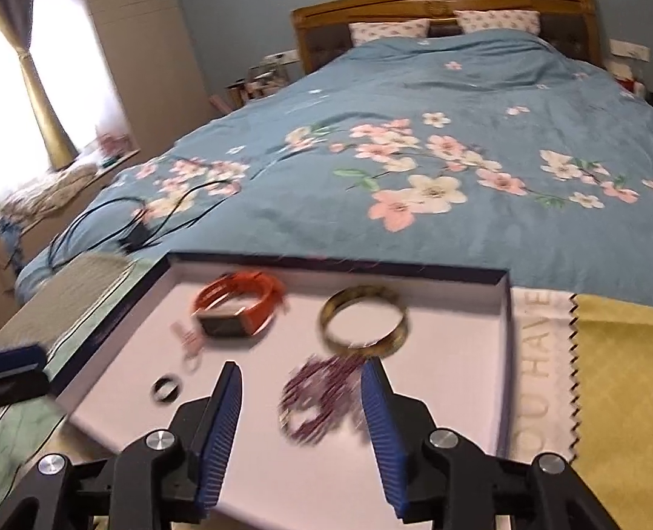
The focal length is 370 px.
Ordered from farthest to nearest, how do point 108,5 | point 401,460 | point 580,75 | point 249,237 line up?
point 108,5, point 580,75, point 249,237, point 401,460

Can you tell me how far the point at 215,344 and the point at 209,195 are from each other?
0.623 metres

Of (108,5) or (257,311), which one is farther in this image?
(108,5)

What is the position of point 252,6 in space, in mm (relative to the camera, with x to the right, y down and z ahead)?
(-474, -1813, 2107)

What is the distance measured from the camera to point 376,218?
48.2cm

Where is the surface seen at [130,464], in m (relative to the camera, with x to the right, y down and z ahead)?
(-0.040, 0.041, 0.061)

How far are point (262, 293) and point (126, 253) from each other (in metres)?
0.525

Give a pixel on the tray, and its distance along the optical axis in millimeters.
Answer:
(467, 375), 209 millimeters

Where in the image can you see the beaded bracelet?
[315, 399]

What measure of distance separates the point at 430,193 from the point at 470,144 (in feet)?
0.911

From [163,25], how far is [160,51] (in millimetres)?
235

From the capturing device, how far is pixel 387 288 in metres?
0.271

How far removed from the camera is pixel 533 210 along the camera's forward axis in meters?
0.463

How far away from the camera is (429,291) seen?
259 millimetres

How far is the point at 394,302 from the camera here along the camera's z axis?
266 millimetres

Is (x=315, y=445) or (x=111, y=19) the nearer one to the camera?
(x=315, y=445)

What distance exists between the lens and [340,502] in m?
0.162

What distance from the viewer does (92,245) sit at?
744 mm

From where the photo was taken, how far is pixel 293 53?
2.236 metres
